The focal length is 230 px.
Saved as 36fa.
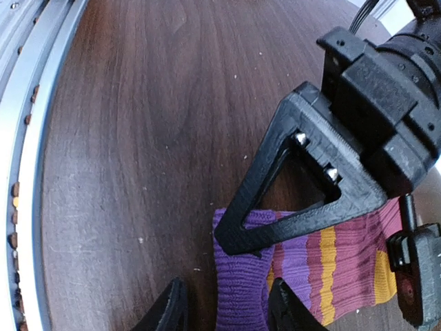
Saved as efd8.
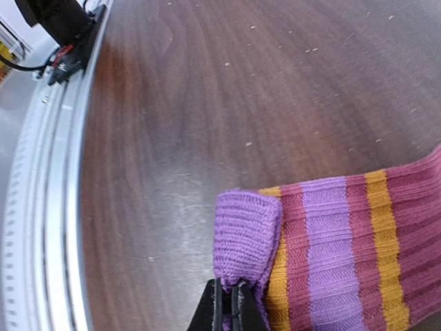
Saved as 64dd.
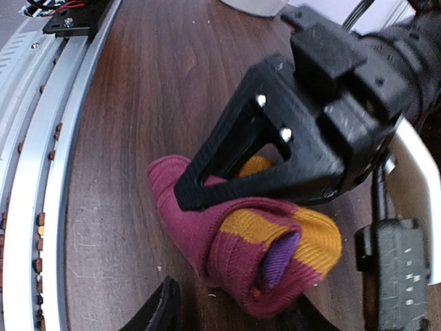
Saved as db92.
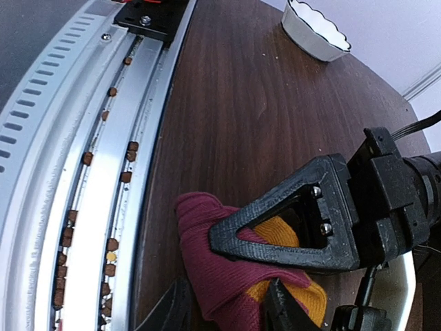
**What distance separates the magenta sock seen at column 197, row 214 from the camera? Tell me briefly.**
The magenta sock seen at column 197, row 214 sits about 0.132m away.

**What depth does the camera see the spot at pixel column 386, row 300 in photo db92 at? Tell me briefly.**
I'd say 0.096m.

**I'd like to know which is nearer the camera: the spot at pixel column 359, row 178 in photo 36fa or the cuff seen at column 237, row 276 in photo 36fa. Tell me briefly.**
The spot at pixel column 359, row 178 in photo 36fa sits closer.

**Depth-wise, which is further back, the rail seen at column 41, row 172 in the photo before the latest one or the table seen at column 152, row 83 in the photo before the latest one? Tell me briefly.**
I'd go with the table.

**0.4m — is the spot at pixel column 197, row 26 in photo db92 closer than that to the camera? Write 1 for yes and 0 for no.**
1

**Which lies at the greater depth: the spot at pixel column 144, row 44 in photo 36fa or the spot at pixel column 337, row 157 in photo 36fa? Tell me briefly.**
I'd go with the spot at pixel column 144, row 44 in photo 36fa.

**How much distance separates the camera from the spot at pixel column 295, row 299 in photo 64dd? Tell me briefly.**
It's 0.070m away.

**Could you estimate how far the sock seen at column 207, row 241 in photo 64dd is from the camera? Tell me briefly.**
The camera is 0.091m from the sock seen at column 207, row 241 in photo 64dd.

